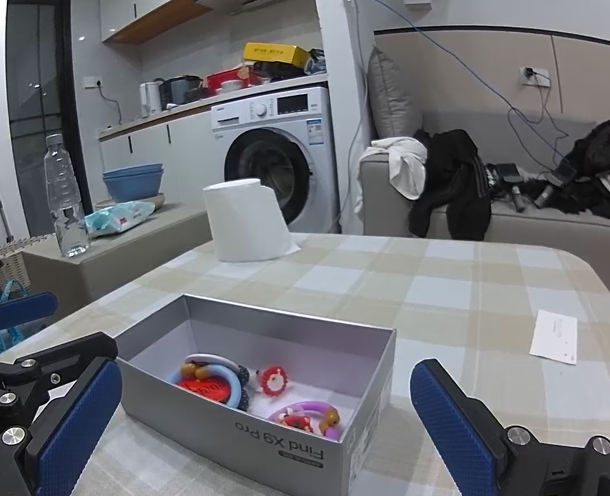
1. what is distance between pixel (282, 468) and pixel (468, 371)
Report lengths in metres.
Approximately 0.174 metres
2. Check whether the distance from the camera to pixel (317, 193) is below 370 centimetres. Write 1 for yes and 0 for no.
1
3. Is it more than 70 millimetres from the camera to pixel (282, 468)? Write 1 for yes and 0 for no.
1
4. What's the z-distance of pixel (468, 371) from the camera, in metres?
Approximately 0.246 metres
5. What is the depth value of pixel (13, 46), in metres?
Approximately 1.344 metres
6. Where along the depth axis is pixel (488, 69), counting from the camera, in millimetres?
Approximately 1432 millimetres
